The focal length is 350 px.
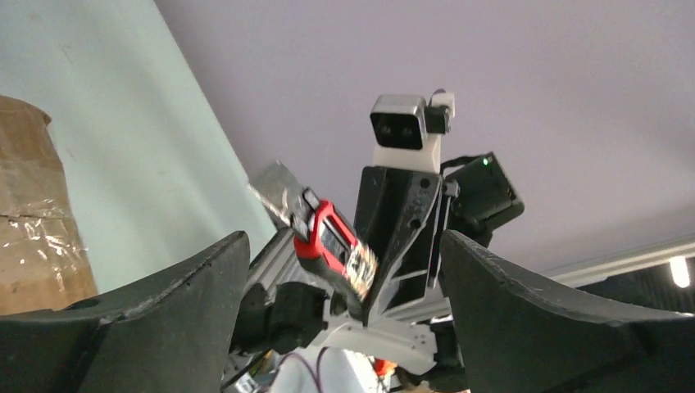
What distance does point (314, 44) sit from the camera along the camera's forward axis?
0.676m

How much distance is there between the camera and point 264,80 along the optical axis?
716 millimetres

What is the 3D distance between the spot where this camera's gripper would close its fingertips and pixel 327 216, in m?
0.021

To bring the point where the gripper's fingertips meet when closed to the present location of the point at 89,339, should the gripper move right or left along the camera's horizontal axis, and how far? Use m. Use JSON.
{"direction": "left", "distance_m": 0.040}

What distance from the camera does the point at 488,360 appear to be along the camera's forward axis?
3.92 inches

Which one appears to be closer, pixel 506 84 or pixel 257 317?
pixel 257 317

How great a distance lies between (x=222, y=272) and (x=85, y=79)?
1.619 feet

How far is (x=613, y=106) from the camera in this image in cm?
61.5

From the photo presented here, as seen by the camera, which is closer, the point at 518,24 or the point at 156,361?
the point at 156,361

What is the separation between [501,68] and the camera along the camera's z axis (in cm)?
62.7

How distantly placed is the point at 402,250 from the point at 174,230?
391 millimetres

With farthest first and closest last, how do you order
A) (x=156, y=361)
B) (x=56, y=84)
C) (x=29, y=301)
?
(x=56, y=84)
(x=29, y=301)
(x=156, y=361)

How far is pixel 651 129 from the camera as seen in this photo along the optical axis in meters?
0.616

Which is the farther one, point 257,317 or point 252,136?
point 252,136

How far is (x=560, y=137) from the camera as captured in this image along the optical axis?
0.647 m

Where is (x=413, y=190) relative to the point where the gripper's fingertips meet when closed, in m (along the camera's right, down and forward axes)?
(0.051, -0.023, 0.120)

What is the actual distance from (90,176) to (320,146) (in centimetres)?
41.8

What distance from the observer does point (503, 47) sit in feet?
2.023

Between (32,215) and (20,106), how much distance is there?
2.55 inches

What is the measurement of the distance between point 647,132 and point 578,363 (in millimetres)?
755

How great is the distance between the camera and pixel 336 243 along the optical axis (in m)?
0.178

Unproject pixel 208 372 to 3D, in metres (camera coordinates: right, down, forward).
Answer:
(-0.042, 0.053, 0.104)

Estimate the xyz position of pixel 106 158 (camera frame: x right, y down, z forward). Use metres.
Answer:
(-0.312, -0.050, 0.446)

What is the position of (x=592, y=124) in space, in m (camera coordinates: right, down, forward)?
(0.437, -0.131, 0.630)

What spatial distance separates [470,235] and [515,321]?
284mm

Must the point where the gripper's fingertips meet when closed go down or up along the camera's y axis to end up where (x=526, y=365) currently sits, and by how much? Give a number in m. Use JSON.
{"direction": "down", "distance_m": 0.020}

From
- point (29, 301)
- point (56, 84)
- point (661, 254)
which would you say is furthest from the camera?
point (661, 254)
